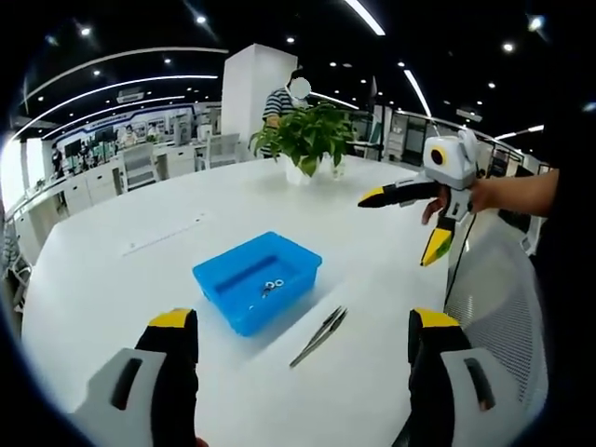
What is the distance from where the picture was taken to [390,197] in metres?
0.261

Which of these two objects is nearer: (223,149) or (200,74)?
(223,149)

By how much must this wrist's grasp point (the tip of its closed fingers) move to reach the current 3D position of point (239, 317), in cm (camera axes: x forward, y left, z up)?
(8.3, 7.4, -4.7)

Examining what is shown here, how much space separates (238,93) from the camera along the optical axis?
2.686m

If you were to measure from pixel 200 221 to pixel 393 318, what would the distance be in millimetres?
500

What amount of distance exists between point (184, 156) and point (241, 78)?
1.718 metres

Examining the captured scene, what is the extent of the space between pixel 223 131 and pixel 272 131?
10.285ft

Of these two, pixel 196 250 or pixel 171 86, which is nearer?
pixel 196 250

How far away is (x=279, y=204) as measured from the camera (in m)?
0.618

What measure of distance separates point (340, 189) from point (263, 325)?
0.658 metres

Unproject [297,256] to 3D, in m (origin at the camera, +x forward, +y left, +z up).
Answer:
(0.336, 0.008, -0.055)

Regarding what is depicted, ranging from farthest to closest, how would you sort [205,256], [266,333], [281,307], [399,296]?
[205,256] > [399,296] > [281,307] > [266,333]

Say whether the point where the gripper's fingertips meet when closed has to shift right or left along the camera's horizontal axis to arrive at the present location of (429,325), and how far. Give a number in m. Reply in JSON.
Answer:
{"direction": "right", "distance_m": 0.062}

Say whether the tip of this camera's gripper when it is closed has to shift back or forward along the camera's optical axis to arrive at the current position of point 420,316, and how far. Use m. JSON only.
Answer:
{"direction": "back", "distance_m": 0.030}

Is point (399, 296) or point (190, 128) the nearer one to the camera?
point (399, 296)

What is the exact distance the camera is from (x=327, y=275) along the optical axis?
0.345 m

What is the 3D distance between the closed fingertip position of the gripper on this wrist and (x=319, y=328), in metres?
0.157

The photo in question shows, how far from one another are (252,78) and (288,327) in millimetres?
3414

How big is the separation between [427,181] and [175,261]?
1.552 ft

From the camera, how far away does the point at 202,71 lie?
10.464 ft

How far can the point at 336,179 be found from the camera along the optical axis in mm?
914

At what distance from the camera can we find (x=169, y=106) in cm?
371.5

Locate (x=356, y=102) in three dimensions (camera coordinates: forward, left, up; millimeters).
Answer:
(4758, -1555, 3505)

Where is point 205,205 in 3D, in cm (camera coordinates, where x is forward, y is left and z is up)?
(57.4, 30.9, 6.1)

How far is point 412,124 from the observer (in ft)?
15.854

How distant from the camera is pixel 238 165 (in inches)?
44.05

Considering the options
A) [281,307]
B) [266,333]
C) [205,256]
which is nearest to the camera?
[266,333]
